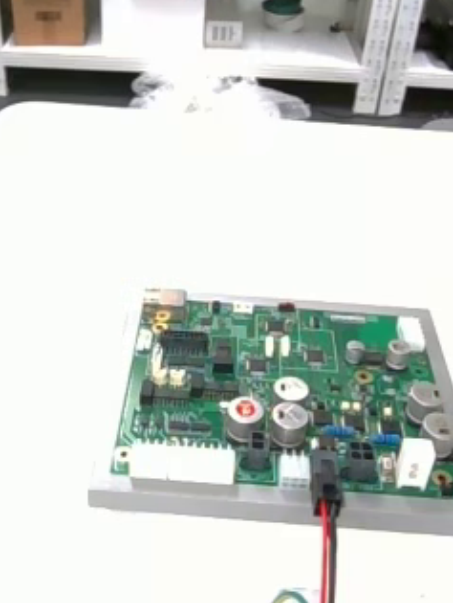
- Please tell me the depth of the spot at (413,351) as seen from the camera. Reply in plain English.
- 0.453 meters, roughly.
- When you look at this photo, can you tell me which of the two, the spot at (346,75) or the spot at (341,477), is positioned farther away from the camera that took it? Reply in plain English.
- It would be the spot at (346,75).
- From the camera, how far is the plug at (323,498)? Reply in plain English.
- The camera is 0.350 meters from the plug at (323,498).
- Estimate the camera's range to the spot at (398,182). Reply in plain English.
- Roughly 0.929 meters.
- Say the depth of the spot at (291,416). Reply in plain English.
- 0.383 meters from the camera.
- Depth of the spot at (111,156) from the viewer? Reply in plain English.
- Around 0.937 meters.
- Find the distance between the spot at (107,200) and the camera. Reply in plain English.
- 0.851 meters.
